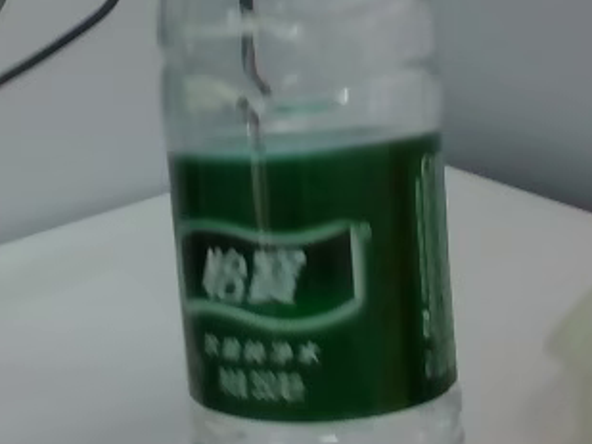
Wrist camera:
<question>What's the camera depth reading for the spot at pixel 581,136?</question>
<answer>73.9 cm</answer>
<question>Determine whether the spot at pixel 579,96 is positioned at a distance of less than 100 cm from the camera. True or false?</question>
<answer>true</answer>
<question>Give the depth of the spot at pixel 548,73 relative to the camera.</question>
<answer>75.2 cm</answer>
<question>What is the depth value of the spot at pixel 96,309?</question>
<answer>67.1 cm</answer>
